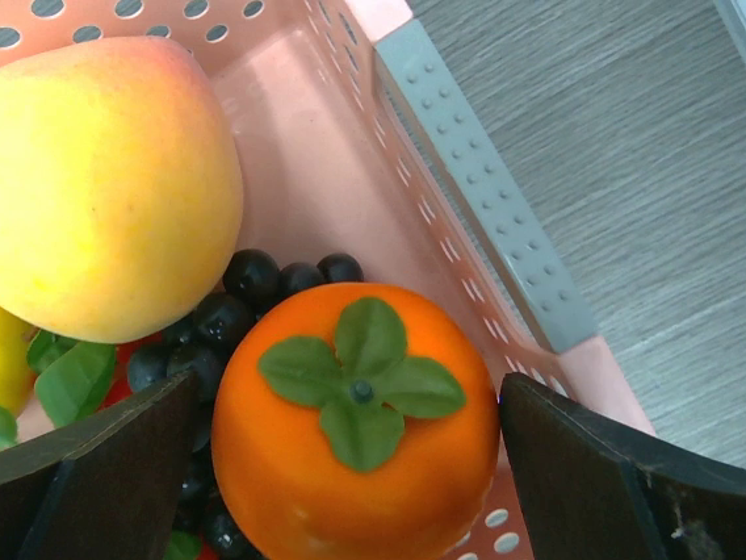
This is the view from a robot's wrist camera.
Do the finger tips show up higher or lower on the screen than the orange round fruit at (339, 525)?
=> Higher.
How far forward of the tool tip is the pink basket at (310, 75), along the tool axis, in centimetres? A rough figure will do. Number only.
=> 11
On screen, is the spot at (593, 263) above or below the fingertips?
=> Above.
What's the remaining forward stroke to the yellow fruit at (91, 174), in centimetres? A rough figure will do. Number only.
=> 2
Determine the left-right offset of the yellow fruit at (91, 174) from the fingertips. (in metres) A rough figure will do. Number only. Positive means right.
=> -0.06
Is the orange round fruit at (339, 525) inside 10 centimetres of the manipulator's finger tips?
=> Yes.
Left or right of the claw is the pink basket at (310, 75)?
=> left
